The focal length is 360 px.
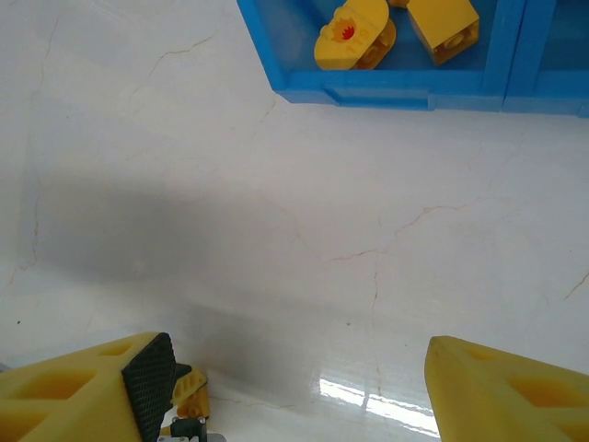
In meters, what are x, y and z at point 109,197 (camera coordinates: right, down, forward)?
(-0.214, -0.027, 0.420)

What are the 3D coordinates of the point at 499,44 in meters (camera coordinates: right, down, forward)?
(0.104, -0.089, 0.180)

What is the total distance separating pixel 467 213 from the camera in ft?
0.840

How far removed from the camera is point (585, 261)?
22.6cm

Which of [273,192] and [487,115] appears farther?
[273,192]

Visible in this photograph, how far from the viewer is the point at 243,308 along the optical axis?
336mm

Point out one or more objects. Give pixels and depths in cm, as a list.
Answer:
- block (444,25): 23.5 cm
- blue tray (396,92): 23.3 cm

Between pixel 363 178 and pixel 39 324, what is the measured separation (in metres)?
0.466

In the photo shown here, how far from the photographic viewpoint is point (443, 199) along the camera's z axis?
26.3 cm

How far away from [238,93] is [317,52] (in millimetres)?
102

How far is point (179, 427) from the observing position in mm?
251

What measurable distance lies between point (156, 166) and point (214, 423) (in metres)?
0.267

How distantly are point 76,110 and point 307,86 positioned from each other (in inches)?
13.76

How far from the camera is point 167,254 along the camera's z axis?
1.241 ft

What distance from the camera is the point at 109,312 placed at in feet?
1.359

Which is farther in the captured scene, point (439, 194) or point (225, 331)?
point (225, 331)

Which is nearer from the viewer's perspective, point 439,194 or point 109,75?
point 439,194

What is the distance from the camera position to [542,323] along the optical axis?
0.235 metres
